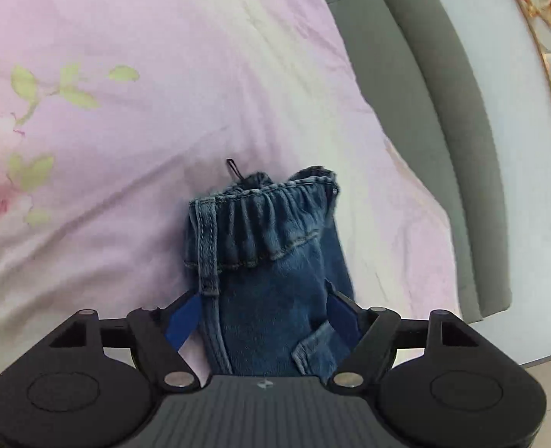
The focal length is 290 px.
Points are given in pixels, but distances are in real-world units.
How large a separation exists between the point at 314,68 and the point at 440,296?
2.962 feet

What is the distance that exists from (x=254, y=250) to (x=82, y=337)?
0.336 feet

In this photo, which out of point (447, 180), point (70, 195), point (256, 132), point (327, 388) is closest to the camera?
point (327, 388)

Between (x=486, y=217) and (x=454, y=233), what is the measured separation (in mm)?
190

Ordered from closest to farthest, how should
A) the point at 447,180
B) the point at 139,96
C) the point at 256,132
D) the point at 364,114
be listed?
the point at 139,96, the point at 256,132, the point at 364,114, the point at 447,180

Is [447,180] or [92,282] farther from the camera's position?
[447,180]

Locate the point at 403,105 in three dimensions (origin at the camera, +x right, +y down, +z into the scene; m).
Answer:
(0.445, -0.409, 0.841)

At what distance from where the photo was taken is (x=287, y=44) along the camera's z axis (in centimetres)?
34.8

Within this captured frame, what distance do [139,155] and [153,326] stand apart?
0.10 meters

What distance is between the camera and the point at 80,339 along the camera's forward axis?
7.1 centimetres

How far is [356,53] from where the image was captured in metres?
0.77

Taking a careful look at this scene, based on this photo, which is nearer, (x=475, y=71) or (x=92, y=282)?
(x=92, y=282)

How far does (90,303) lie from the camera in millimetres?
109

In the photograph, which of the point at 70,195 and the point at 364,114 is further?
the point at 364,114

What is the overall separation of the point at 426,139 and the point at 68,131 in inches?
41.76

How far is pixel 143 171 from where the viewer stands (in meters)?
0.14

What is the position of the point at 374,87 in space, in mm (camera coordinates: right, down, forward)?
(329, -450, 811)

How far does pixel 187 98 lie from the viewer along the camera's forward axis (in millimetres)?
178

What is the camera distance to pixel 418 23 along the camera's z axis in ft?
2.37

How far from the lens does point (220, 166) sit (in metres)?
0.20

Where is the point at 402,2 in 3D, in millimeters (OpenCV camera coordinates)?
(453, -779, 692)

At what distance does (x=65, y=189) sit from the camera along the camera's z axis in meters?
0.10

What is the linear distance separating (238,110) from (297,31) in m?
0.28
